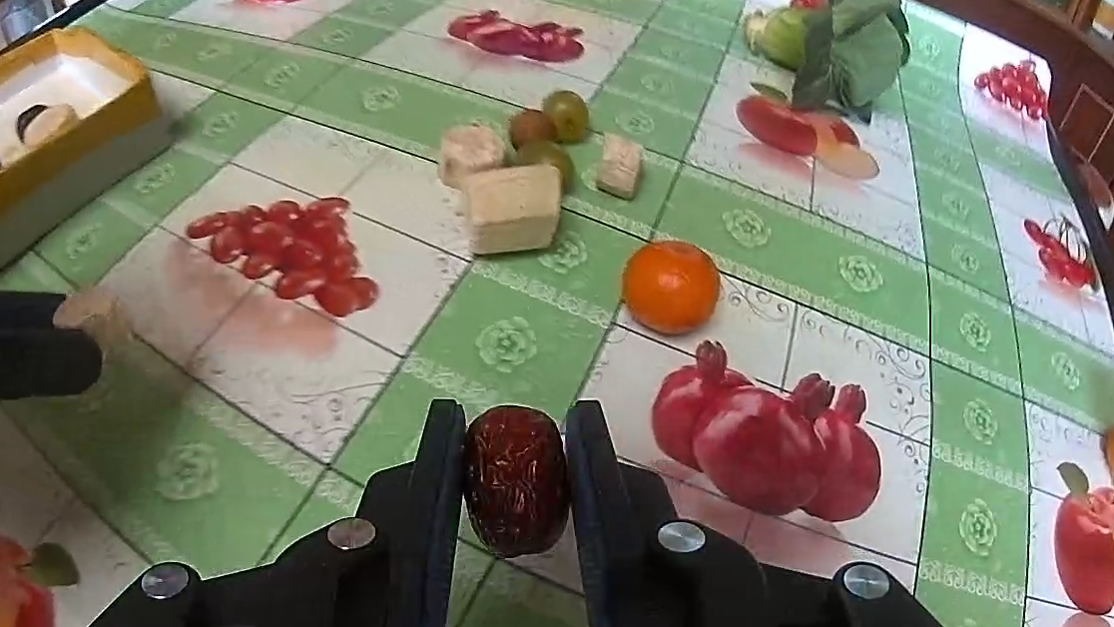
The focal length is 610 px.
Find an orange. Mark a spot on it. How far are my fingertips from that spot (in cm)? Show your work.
Where the fingertips would meet: at (513, 429), depth ~ 12.9 cm
Orange: at (671, 281), depth ~ 20.2 cm
Ahead = object depth - fingertip depth = 20.2 - 12.9 = 7.3 cm
Right of the fingertips ~ 5.4 cm
Down from the fingertips ~ -2.9 cm
Distance = sqrt(ahead**2 + right**2 + down**2) = sqrt(7.3**2 + 5.4**2 + (-2.9)**2) = 9.5 cm
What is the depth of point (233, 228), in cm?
24.3
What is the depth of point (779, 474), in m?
0.18
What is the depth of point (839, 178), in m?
0.29
